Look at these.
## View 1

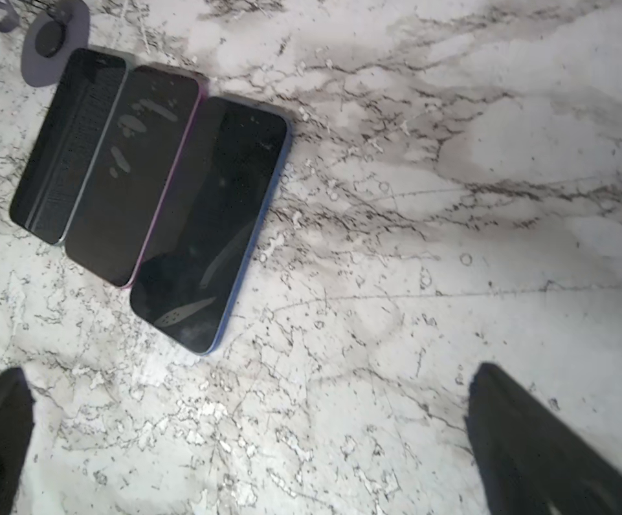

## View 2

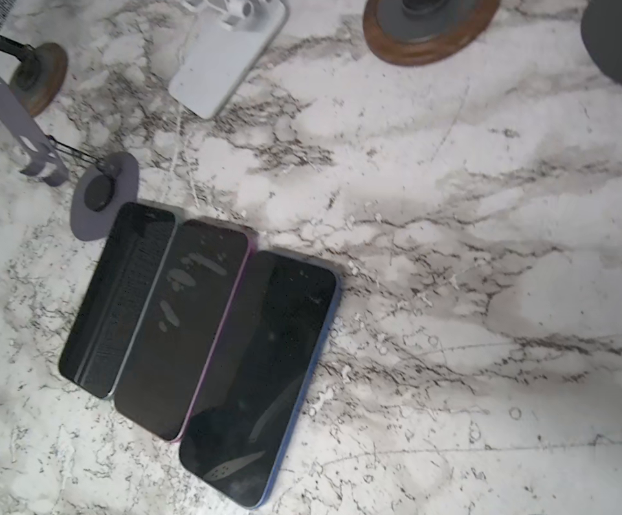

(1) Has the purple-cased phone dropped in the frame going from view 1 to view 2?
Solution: yes
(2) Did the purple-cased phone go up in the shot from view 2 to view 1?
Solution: yes
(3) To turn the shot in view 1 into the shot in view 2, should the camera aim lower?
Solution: no
